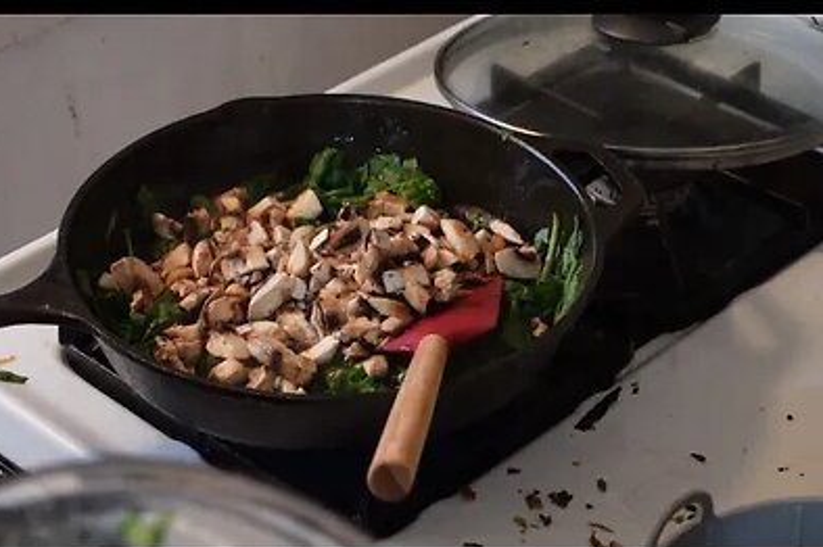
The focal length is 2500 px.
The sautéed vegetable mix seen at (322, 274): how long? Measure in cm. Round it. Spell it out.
twenty-seven centimetres
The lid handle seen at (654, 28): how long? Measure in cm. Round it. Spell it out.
eight centimetres
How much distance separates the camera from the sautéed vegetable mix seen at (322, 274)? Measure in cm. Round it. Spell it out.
one hundred thirty-seven centimetres
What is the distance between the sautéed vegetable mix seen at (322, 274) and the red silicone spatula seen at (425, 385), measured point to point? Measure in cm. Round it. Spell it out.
seventeen centimetres
